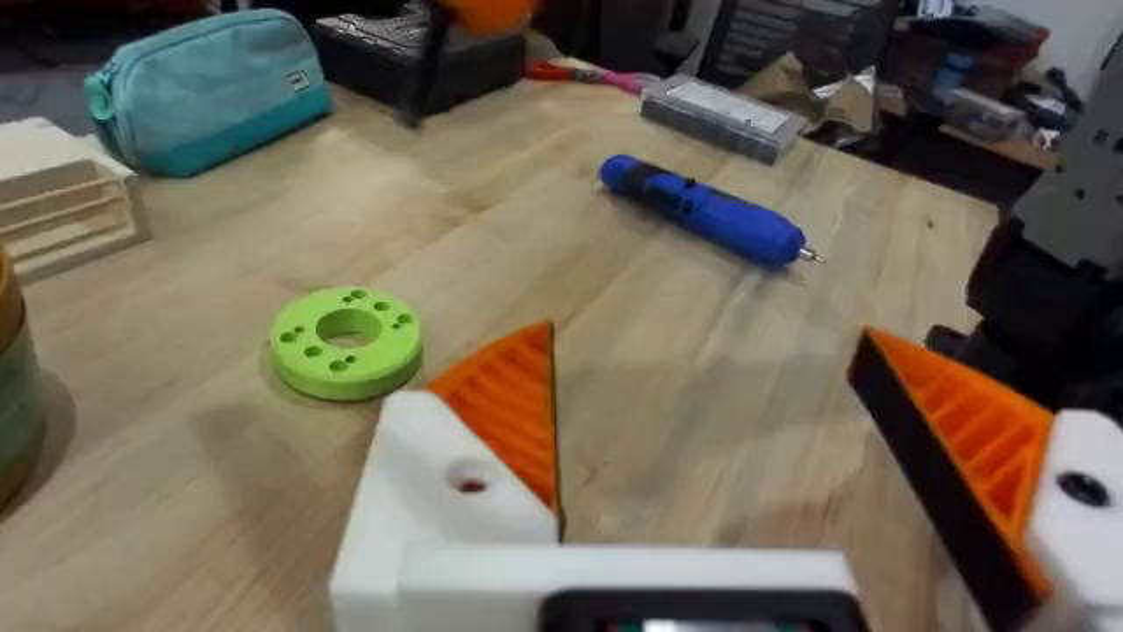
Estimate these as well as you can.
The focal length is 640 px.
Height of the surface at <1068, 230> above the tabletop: 177 millimeters.
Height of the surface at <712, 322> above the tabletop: 0 millimeters.
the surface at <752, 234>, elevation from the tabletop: 31 millimeters.
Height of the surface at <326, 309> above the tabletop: 20 millimeters.
